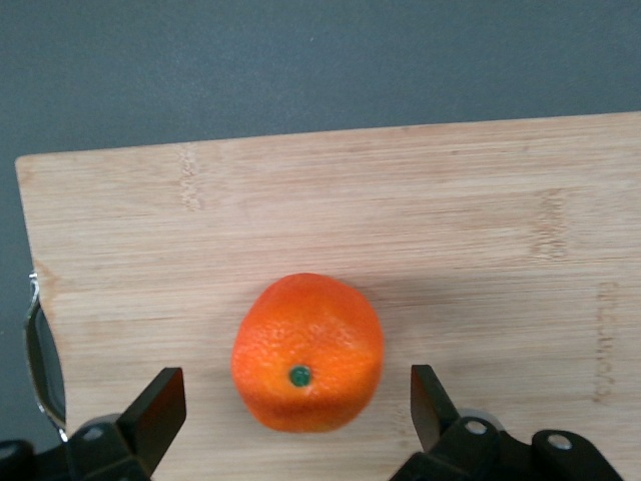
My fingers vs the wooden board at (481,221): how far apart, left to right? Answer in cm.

9 cm to the right

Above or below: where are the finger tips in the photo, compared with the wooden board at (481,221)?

Below

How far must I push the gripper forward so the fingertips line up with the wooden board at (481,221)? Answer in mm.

39 mm

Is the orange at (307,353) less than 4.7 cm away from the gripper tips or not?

Yep

